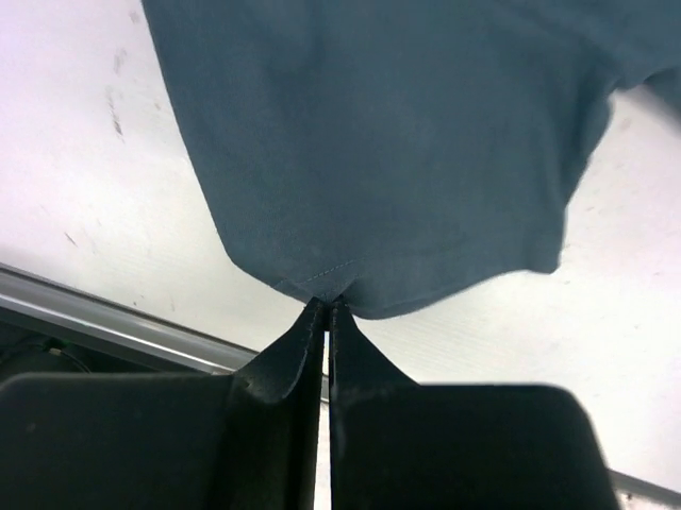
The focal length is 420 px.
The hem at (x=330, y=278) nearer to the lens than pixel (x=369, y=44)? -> Nope
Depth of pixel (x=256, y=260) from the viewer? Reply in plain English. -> The distance from the camera to pixel (x=256, y=260) comes out to 24.1 centimeters.
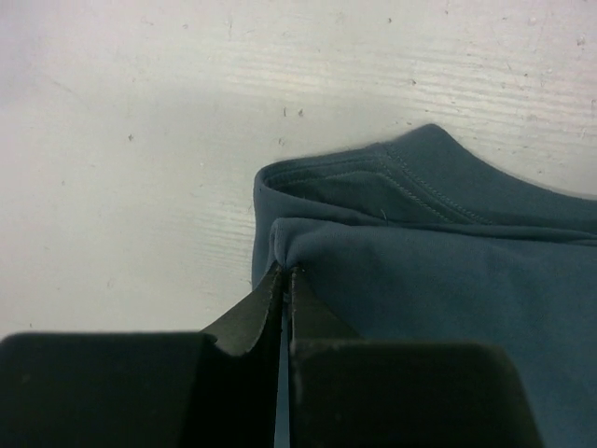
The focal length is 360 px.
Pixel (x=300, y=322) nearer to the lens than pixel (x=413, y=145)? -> Yep
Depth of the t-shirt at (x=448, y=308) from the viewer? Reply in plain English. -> The distance from the camera to the t-shirt at (x=448, y=308) comes out to 17.2 centimeters.
